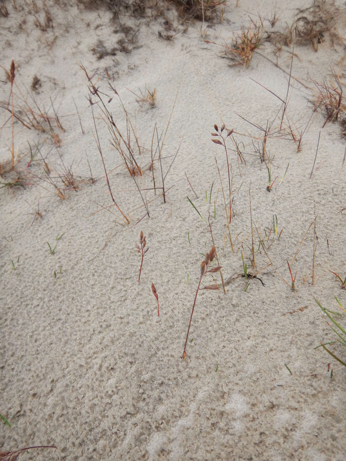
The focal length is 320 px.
range to the dark twig at (315, 156) - 31 cm
the clump of dark dried grass at (244, 44) range from camera - 42 cm
camera-to-small green seedling at (244, 267) distance - 24 cm
the clump of dark dried grass at (244, 44) to the small green seedling at (244, 267) straight line - 33 cm
